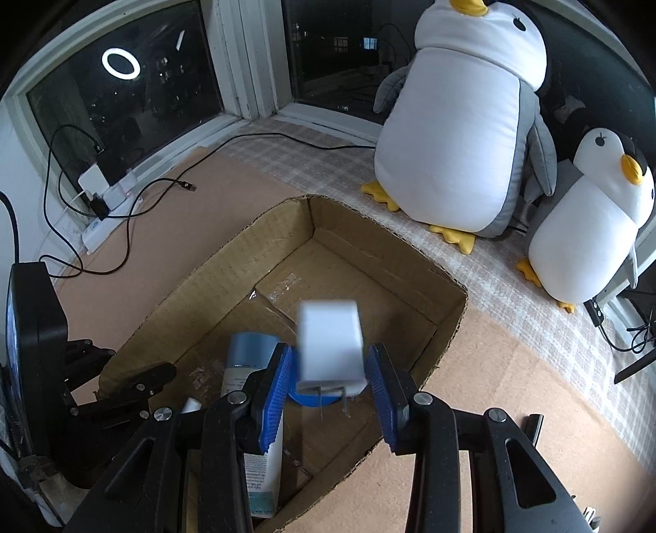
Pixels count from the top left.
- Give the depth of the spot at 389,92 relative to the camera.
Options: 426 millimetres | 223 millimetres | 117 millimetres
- 223 millimetres
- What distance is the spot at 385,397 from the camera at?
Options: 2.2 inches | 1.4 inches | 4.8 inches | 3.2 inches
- 3.2 inches
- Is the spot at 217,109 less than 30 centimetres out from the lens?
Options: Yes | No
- No
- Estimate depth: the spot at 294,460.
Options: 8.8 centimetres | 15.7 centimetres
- 15.7 centimetres
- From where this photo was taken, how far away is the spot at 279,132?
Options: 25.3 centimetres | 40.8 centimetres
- 40.8 centimetres
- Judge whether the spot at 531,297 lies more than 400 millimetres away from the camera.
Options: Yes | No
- No
